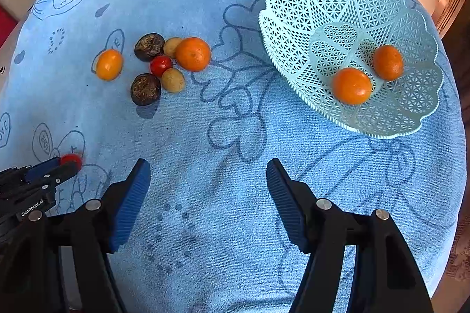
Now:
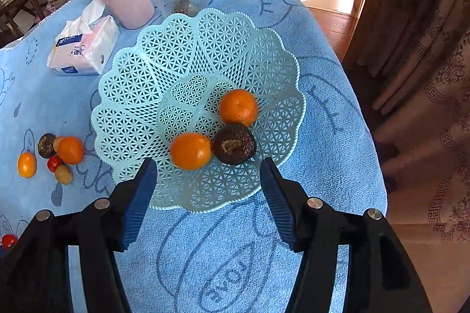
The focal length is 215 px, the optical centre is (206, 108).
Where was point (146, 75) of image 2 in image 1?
[304, 6]
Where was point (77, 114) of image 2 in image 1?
[202, 21]
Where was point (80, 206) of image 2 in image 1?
[190, 122]
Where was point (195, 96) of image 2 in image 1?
[347, 41]
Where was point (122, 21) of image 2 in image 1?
out of view
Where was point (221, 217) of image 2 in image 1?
[361, 159]
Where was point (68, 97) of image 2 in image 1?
[188, 4]
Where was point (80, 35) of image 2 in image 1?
out of view
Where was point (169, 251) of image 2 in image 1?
hidden
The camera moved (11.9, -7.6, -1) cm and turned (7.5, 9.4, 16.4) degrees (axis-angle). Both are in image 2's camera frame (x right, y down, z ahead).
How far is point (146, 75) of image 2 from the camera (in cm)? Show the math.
Match in image 1: (304, 6)
Lens distortion: too large to triangulate
Depth ≈ 25.8 cm
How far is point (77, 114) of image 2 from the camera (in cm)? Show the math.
Match in image 1: (202, 21)
Lens distortion: too large to triangulate
Depth ≈ 28.4 cm
